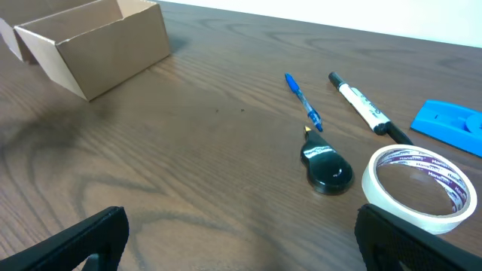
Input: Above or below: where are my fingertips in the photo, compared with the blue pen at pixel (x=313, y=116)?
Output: Below
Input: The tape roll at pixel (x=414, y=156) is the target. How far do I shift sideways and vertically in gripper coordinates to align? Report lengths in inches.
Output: 7.5in to the right / 2.4in down
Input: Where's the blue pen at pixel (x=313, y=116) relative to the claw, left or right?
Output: Right
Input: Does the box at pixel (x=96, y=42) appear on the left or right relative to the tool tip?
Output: Left
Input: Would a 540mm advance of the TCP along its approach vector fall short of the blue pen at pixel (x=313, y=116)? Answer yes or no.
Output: No
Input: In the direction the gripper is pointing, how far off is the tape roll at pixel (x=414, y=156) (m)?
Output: 0.159m
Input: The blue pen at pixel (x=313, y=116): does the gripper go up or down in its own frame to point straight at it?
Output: Down
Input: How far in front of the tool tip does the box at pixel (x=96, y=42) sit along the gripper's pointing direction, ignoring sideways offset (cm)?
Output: 31.9cm
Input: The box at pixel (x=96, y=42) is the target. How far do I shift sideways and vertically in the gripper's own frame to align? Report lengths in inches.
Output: 8.6in to the left / 1.8in up
